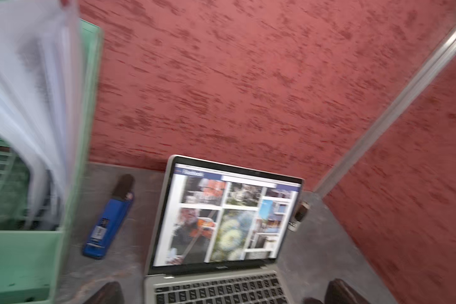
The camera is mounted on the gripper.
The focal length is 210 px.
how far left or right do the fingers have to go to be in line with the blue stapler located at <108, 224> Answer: Left by 198 millimeters.
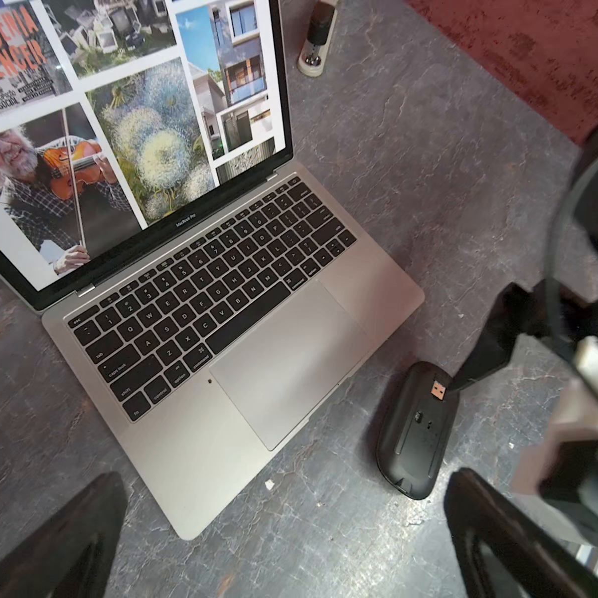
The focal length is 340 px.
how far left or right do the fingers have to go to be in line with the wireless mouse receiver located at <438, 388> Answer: Right by 140 millimeters.
